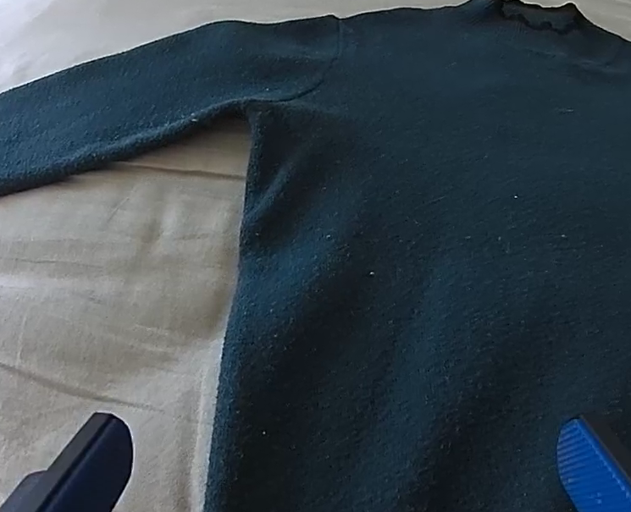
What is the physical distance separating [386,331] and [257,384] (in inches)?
2.48

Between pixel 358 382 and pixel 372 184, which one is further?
pixel 372 184

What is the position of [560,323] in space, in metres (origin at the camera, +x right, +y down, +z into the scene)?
(0.116, 0.032, 0.225)

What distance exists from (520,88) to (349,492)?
1.027 ft

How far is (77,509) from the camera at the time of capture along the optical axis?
82mm

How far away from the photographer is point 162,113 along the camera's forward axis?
1.076ft

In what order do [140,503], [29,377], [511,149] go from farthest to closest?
1. [511,149]
2. [29,377]
3. [140,503]

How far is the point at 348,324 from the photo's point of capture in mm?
226

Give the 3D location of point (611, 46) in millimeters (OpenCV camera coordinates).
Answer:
(286, -207, 415)

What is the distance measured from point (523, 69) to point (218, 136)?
0.814 feet

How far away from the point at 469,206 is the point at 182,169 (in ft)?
0.549

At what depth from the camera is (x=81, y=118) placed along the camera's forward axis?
12.92 inches

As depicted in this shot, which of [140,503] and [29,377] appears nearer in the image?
[140,503]

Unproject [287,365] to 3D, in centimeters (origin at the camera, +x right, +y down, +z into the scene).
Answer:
(-1.2, 4.5, 21.0)

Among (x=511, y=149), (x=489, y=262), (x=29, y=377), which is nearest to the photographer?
(x=29, y=377)

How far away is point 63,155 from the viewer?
0.988ft

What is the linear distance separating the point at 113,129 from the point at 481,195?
236 mm

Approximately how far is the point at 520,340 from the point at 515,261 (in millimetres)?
48

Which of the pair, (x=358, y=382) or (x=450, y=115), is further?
(x=450, y=115)

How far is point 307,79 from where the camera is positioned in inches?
14.00

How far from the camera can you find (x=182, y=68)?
36.7cm

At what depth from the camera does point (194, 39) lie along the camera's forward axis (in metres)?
0.395

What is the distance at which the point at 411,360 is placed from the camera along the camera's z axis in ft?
0.709
